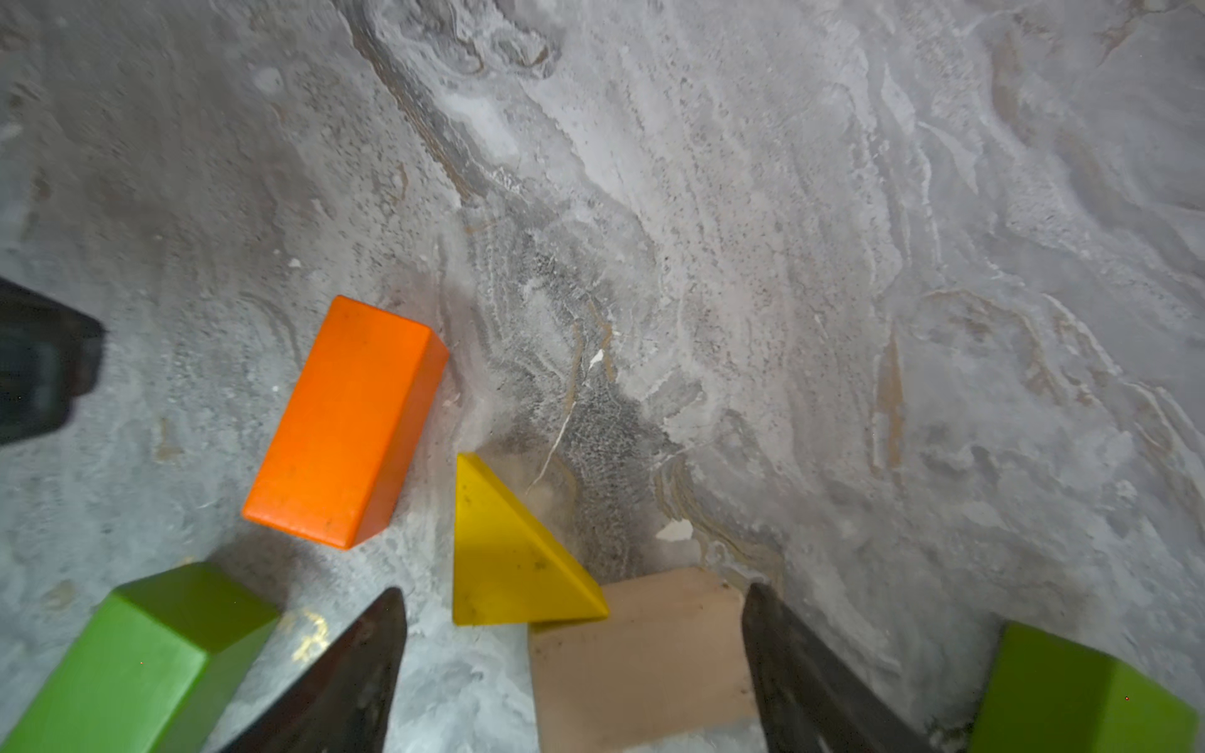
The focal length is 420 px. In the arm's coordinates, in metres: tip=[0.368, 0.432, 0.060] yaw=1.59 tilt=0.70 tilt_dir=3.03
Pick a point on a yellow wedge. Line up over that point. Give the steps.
Yellow wedge: at (507, 555)
Spot straight below the gripper: (574, 593)
Gap right in the image: about -0.017 m
Gap up in the image: about 0.009 m
Image right, in the arm's axes = (cos(yaw), sin(yaw)) = (cos(1.59), sin(1.59)) = (-0.019, 1.000)
Image up, in the arm's axes = (-sin(yaw), cos(yaw)) = (-1.000, -0.019)
Move = gap right * image right + gap up * image up = -0.017 * (-0.019, 1.000) + 0.009 * (-1.000, -0.019) = (-0.009, -0.017) m
New position = tip + move = (0.368, 0.432) + (-0.009, -0.017) = (0.359, 0.415) m
Distance to move = sqrt((-0.009)^2 + (-0.017)^2) = 0.019 m
Already lined up (within 0.02 m)? 0.019 < 0.02, so yes
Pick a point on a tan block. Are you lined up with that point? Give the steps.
Tan block: at (644, 659)
Spot straight below the gripper: (574, 593)
Gap right in the image: about 0.019 m
Gap up in the image: about -0.015 m
Image right, in the arm's axes = (cos(yaw), sin(yaw)) = (cos(1.59), sin(1.59)) = (-0.019, 1.000)
Image up, in the arm's axes = (-sin(yaw), cos(yaw)) = (-1.000, -0.019)
Move = gap right * image right + gap up * image up = 0.019 * (-0.019, 1.000) + (-0.015) * (-1.000, -0.019) = (0.015, 0.019) m
New position = tip + move = (0.368, 0.432) + (0.015, 0.019) = (0.383, 0.451) m
Distance to move = sqrt(0.015^2 + 0.019^2) = 0.024 m
Lined up (within 0.02 m)? 0.024 >= 0.02, so no
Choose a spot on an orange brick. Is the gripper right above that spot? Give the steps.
Orange brick: at (345, 417)
Spot straight below the gripper: (574, 593)
Gap right in the image: about -0.061 m
Gap up in the image: about 0.042 m
Image right, in the arm's axes = (cos(yaw), sin(yaw)) = (cos(1.59), sin(1.59)) = (-0.019, 1.000)
Image up, in the arm's axes = (-sin(yaw), cos(yaw)) = (-1.000, -0.019)
Move = gap right * image right + gap up * image up = -0.061 * (-0.019, 1.000) + 0.042 * (-1.000, -0.019) = (-0.041, -0.062) m
New position = tip + move = (0.368, 0.432) + (-0.041, -0.062) = (0.327, 0.370) m
Distance to move = sqrt((-0.041)^2 + (-0.062)^2) = 0.074 m
Lined up (within 0.02 m)? 0.074 >= 0.02, so no
